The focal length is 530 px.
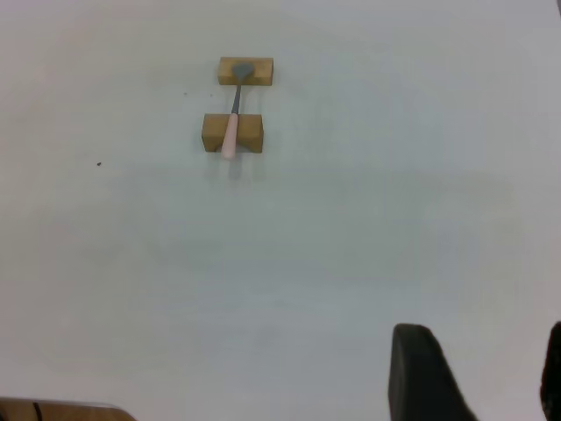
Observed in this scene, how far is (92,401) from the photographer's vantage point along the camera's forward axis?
0.447 metres

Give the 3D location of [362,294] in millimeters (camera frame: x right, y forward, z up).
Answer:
(79, 488, -73)

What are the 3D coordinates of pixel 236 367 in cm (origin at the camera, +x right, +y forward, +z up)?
(-3.4, 45.9, -13.1)

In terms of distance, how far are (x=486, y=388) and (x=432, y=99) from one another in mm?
310

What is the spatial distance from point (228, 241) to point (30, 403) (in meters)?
0.217

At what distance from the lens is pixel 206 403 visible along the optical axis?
0.445m

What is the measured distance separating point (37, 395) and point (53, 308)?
3.03 inches

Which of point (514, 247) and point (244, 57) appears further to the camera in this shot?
point (244, 57)

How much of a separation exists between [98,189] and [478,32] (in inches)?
18.64

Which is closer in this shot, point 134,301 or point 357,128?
point 134,301

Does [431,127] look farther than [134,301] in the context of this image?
Yes

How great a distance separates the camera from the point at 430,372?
100mm

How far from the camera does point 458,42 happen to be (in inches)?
25.00

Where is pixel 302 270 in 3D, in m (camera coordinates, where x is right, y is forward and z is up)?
(0.025, 0.501, -0.052)

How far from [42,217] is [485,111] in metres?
0.477

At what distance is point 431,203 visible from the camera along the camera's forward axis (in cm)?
53.2

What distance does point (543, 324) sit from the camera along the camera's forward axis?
469 millimetres

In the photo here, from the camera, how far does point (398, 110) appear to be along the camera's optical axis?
589mm

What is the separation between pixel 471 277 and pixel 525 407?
0.116m

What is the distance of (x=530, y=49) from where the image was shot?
0.627 meters

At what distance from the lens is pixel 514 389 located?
443 mm
